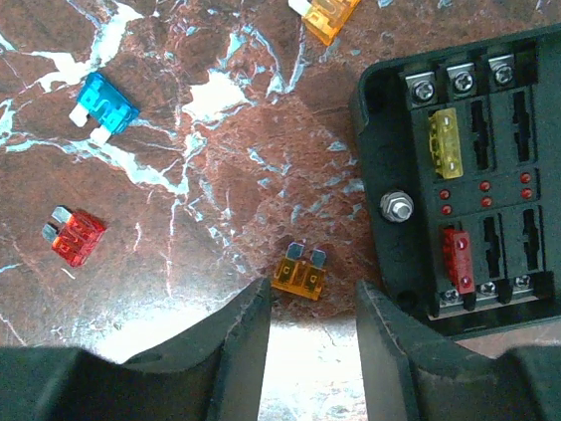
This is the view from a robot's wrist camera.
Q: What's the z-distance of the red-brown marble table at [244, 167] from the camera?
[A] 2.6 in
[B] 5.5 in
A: B
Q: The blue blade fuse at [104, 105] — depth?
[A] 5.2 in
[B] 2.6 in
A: A
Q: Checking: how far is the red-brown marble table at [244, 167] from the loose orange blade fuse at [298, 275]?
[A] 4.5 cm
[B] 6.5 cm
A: A
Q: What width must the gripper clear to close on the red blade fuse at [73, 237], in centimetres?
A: 1.8 cm
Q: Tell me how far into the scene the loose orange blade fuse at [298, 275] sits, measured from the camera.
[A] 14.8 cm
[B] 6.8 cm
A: A
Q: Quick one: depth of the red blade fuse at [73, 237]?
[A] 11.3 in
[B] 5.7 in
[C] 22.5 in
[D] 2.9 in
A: B
